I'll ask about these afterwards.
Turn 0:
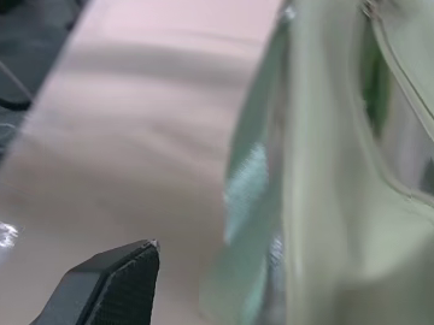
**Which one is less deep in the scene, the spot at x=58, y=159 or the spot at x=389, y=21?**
The spot at x=389, y=21.

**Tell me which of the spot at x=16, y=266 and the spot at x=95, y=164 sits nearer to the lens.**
The spot at x=16, y=266.

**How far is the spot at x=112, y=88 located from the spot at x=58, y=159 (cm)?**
Approximately 10.6 cm.

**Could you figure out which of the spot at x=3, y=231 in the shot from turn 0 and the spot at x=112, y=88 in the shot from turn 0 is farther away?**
The spot at x=112, y=88 in the shot from turn 0.

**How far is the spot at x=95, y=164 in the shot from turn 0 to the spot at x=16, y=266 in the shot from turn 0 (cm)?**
Approximately 9.9 cm.

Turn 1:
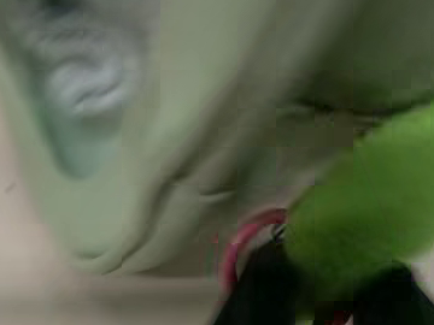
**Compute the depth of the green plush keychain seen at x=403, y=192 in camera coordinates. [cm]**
Approximately 6.0 cm.

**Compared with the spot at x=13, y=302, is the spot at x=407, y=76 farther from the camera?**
No.

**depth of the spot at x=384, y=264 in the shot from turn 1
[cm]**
Approximately 6.8 cm.

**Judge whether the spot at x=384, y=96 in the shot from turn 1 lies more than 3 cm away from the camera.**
Yes.

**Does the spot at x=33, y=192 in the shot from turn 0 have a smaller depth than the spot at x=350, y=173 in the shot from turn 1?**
No.

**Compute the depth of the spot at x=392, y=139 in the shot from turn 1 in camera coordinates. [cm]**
Approximately 5.8 cm.

